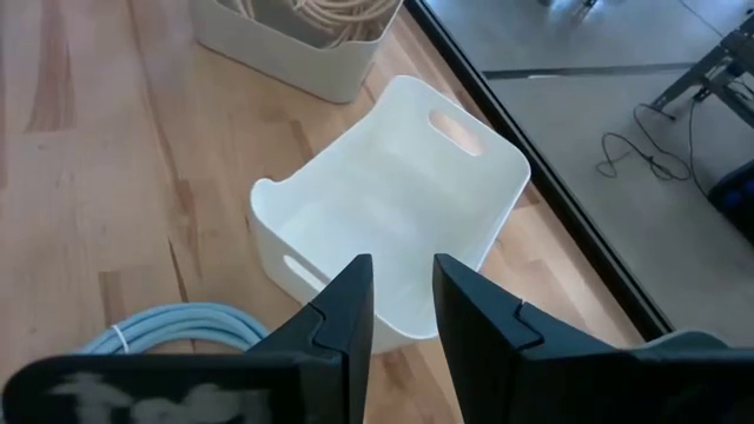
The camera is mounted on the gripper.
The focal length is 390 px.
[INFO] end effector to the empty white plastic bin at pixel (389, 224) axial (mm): 211
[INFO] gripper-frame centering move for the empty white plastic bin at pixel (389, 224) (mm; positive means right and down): (1, 72)
